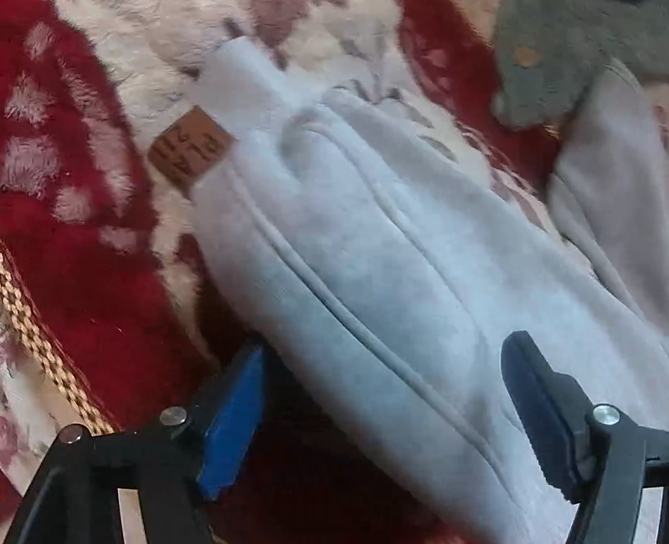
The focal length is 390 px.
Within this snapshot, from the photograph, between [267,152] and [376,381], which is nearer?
[376,381]

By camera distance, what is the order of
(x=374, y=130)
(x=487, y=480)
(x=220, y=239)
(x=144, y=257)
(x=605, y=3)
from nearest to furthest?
(x=487, y=480) → (x=220, y=239) → (x=144, y=257) → (x=374, y=130) → (x=605, y=3)

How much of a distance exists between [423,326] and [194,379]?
85mm

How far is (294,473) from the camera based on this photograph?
0.130m

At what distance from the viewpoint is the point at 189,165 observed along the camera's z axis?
15.7 centimetres

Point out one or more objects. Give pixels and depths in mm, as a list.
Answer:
- brown label [190,156]: 157 mm
- grey-green fleece jacket [630,5]: 282 mm

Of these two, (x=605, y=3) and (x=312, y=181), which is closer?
(x=312, y=181)

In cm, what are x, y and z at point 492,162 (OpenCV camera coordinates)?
(15.4, -10.7, 34.4)

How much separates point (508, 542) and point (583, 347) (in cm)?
13.9

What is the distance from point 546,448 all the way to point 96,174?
19.2 centimetres

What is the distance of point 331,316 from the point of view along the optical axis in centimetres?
11.1

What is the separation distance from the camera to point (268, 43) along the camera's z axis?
0.218 metres

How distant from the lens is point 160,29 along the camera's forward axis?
0.157m

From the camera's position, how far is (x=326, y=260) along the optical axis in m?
0.115

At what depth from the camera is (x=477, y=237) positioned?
0.192 meters

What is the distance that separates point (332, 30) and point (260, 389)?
0.273m

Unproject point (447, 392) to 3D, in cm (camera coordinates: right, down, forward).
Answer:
(3.3, 3.7, 10.9)

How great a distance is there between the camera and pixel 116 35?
13.9cm
